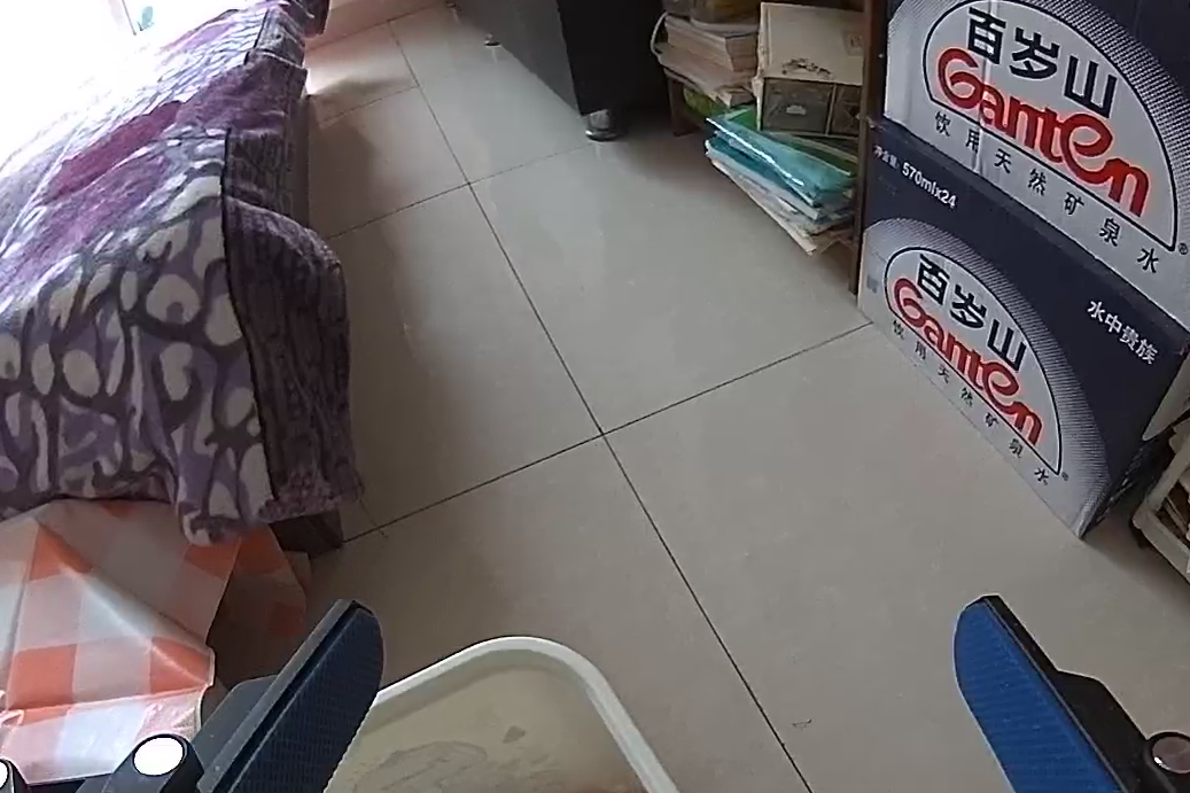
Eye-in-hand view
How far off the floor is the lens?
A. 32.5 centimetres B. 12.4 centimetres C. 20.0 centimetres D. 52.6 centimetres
D.
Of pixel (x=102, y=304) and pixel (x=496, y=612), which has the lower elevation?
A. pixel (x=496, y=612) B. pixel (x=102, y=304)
A.
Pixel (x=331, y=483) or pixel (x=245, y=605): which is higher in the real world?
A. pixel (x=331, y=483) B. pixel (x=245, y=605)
A.
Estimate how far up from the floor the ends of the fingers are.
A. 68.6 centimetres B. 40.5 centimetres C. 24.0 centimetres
B.
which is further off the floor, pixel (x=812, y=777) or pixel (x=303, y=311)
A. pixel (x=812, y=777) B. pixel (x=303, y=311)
B.
